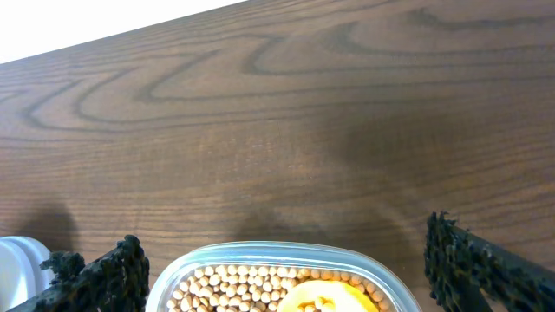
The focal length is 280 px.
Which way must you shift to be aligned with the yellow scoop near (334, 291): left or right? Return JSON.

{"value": "right"}

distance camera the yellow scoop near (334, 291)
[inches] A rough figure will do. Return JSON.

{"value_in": 6}

